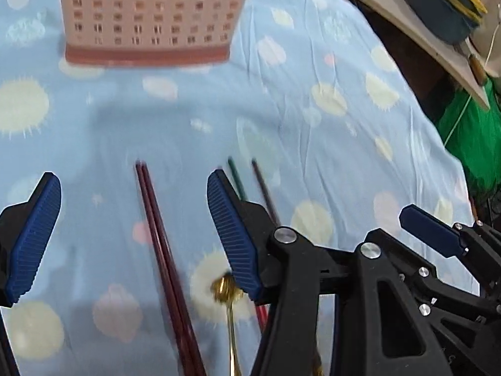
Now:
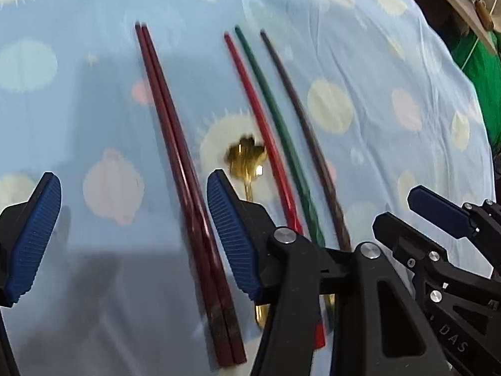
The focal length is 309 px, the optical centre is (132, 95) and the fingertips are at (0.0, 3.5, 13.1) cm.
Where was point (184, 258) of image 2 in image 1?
[174, 365]
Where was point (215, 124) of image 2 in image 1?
[204, 260]
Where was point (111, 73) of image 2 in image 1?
[114, 213]
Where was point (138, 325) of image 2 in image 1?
out of view
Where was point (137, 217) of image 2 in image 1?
[137, 336]
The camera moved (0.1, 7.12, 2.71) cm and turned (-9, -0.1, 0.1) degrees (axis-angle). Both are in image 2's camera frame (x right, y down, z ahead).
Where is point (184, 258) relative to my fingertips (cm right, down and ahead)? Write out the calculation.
Same point in image 1: (174, 365)
Lens distortion: too large to triangulate
Estimated depth ≈ 15.0 cm
Right of the camera ≈ 2.8 cm
Down from the camera ≈ 8.9 cm
From the fingertips = (right, down, depth) - fingertips = (2.8, 8.9, 15.0) - (0.0, 3.5, 13.1) = (2.8, 5.4, 1.9) cm
If I closed now, would that point be between the fingertips? no
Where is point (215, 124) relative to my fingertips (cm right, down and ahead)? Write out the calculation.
Same point in image 1: (204, 260)
Lens distortion: too large to triangulate
Estimated depth ≈ 19.5 cm
Right of the camera ≈ 5.4 cm
Down from the camera ≈ 1.9 cm
From the fingertips = (right, down, depth) - fingertips = (5.4, 1.9, 19.5) - (0.0, 3.5, 13.1) = (5.4, -1.6, 6.4) cm
If I closed now, would that point be between the fingertips? no
